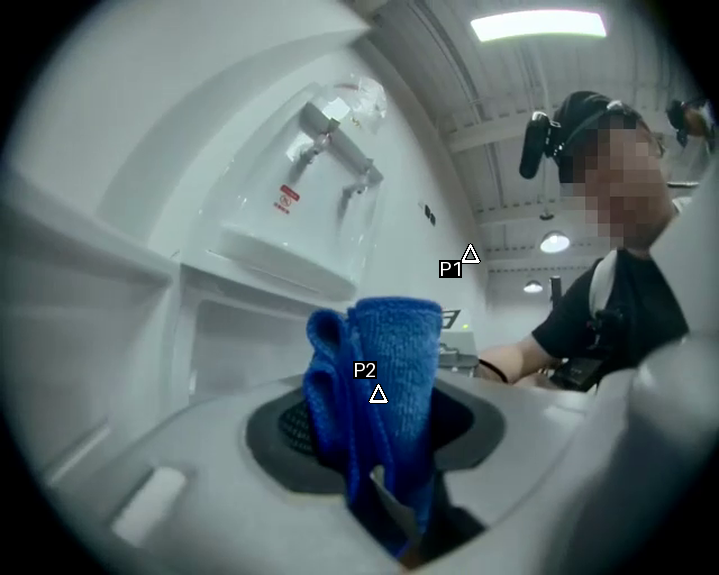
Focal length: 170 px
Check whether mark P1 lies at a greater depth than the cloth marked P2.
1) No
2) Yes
2
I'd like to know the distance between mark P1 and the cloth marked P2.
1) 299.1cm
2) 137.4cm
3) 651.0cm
1
